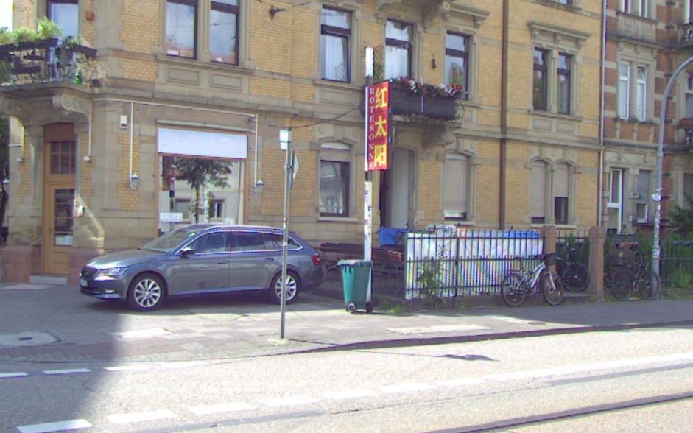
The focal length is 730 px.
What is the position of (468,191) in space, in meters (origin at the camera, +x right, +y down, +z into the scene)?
(3.80, -0.76, 23.68)

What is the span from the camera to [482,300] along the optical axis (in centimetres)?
1526

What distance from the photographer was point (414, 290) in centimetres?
1436

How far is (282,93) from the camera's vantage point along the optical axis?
760 inches

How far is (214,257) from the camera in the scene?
43.1 ft

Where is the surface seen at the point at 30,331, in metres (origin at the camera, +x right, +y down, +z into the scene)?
(-4.38, 1.54, 9.59)

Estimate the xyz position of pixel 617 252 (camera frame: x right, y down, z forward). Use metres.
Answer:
(6.18, 0.83, 17.55)

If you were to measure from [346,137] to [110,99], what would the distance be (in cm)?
696

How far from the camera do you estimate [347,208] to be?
20.9m

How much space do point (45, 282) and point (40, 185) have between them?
2.77m

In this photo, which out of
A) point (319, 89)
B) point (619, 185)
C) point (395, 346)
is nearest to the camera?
point (395, 346)

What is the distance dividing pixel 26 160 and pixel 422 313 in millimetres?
10565

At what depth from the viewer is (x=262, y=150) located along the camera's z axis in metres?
18.9

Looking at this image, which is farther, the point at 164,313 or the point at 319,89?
the point at 319,89

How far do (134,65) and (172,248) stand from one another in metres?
5.95

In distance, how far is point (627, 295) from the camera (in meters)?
17.3

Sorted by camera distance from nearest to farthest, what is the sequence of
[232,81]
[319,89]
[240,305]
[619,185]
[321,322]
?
[321,322] → [240,305] → [232,81] → [319,89] → [619,185]

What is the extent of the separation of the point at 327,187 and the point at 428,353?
14.1 metres

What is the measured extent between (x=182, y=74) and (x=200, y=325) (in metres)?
8.80

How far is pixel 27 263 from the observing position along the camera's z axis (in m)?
16.9

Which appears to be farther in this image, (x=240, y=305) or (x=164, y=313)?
(x=240, y=305)

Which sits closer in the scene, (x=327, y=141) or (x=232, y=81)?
(x=232, y=81)

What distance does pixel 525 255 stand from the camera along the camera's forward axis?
16.2 metres
